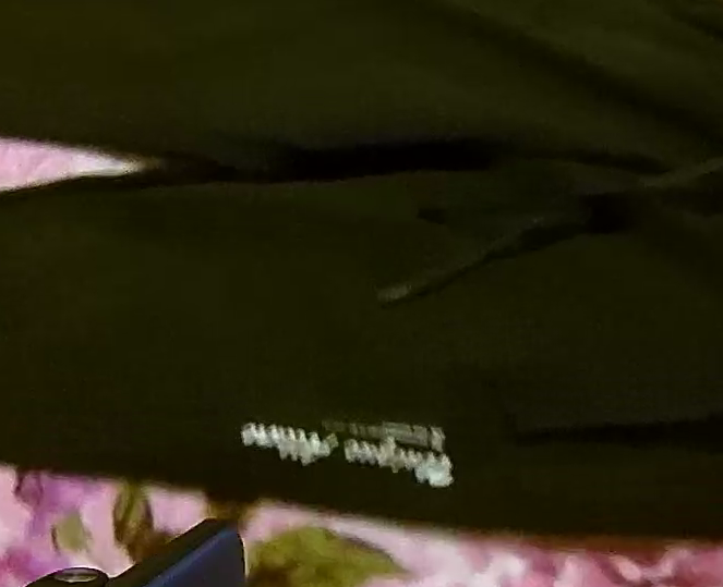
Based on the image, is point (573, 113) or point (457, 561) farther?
point (573, 113)

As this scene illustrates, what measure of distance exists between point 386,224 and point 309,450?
0.125 meters

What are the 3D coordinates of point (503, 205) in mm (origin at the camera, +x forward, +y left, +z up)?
(417, -74, 47)

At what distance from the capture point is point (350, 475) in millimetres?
371

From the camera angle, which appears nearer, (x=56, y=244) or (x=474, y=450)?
(x=474, y=450)

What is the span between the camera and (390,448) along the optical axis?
14.69 inches

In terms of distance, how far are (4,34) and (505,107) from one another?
1.264ft

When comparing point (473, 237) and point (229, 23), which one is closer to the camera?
point (473, 237)

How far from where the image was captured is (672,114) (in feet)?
1.408

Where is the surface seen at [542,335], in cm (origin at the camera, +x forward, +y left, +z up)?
(37.9, -8.7, -2.0)

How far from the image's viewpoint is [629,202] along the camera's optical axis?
0.407 m

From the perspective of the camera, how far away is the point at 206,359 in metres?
0.404

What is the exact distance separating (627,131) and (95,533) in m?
0.357

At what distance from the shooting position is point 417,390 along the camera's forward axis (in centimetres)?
38.1

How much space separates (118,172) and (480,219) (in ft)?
0.719

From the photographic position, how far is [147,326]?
1.371 ft

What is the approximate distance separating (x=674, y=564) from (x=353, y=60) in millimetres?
340

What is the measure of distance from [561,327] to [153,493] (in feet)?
0.711

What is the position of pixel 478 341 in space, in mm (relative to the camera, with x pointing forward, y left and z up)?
(384, -56, -23)

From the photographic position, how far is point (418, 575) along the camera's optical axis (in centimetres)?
35.1

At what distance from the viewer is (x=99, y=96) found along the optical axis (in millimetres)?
500
